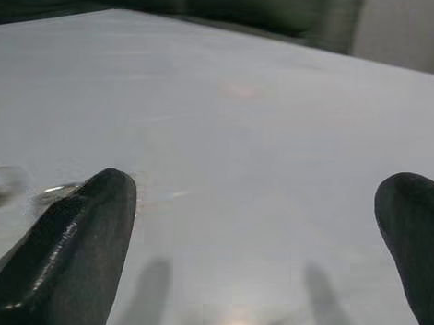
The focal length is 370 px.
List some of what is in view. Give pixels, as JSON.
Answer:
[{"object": "thin ring", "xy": [62, 193]}]

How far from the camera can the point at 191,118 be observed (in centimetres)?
37.1

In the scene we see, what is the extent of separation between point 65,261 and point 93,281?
0.01m

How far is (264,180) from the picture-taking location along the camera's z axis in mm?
286

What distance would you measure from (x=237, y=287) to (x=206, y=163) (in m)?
0.12

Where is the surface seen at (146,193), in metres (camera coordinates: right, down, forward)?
(-0.046, 0.021, 0.248)

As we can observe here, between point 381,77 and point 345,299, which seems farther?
point 381,77

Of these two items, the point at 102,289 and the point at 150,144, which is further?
the point at 150,144

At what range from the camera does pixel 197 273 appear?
0.19 m

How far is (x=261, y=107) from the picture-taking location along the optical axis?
429mm

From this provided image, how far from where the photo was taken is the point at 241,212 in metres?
0.25

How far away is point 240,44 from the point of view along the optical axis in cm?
73.2

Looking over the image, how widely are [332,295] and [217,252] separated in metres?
0.07

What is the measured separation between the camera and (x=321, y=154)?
0.34 meters

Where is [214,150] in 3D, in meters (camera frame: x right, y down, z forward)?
(-0.002, -0.010, 0.317)

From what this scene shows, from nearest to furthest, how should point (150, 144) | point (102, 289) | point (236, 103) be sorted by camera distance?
1. point (102, 289)
2. point (150, 144)
3. point (236, 103)

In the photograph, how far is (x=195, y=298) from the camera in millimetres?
180
